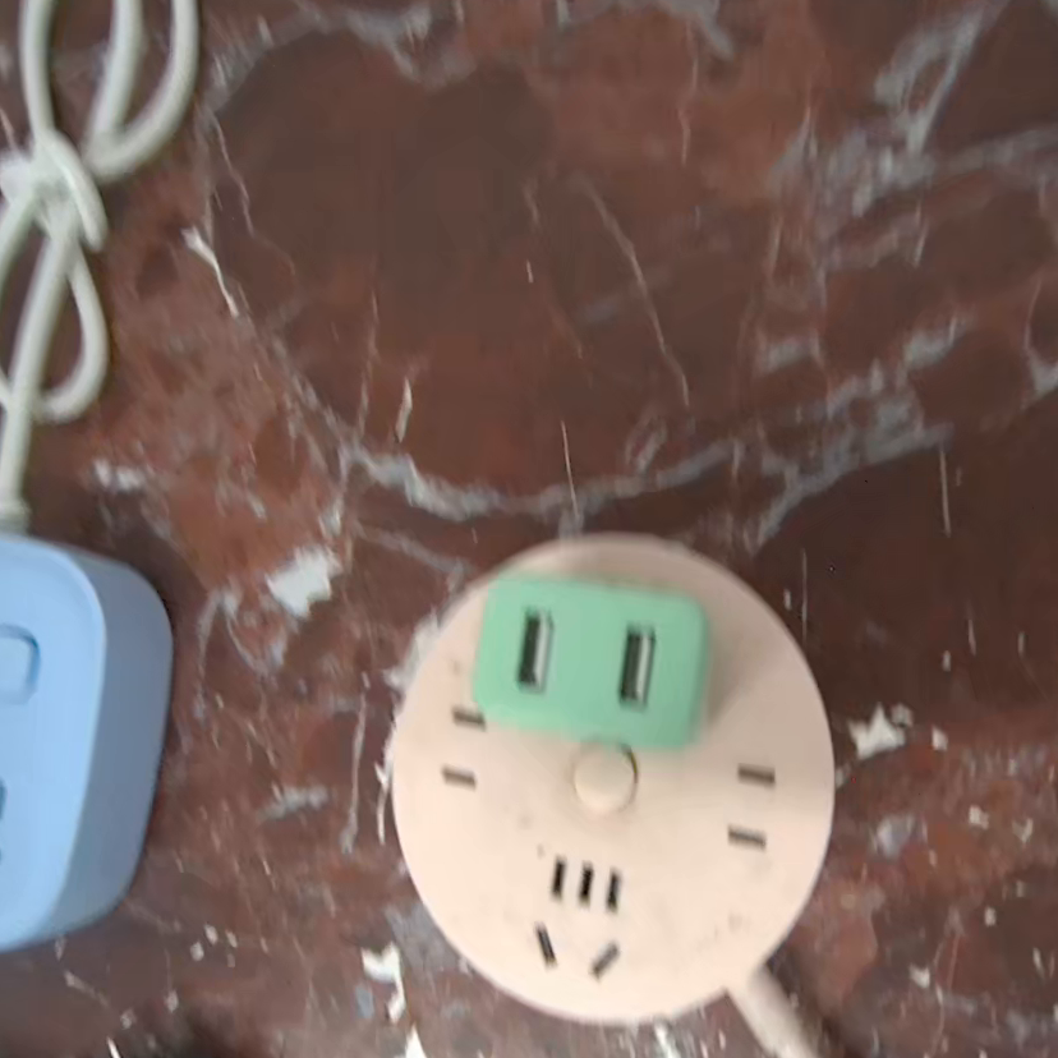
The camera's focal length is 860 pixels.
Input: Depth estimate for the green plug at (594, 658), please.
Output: 5.8 inches
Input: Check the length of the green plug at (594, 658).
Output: 1.6 inches
